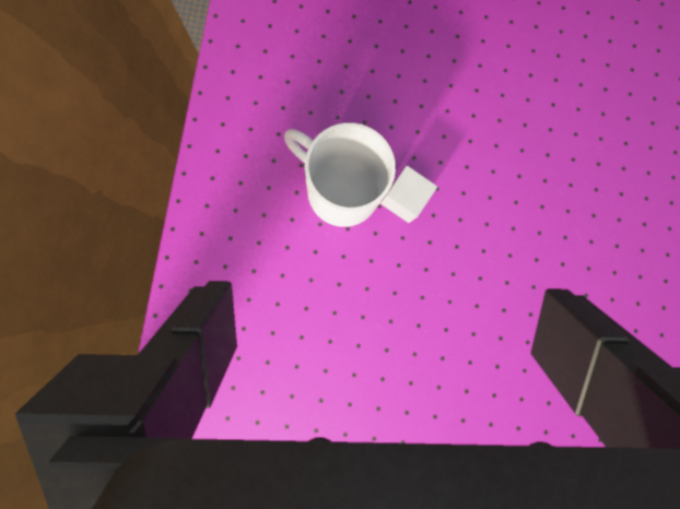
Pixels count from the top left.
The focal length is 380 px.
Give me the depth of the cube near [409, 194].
41.4 centimeters.
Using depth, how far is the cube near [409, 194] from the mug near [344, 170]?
8.4 centimeters.
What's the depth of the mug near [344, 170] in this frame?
44.9 centimeters.
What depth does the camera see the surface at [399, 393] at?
43.5 centimeters.
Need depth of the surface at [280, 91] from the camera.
45.7 centimeters.
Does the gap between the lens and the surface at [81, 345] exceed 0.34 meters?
Yep.
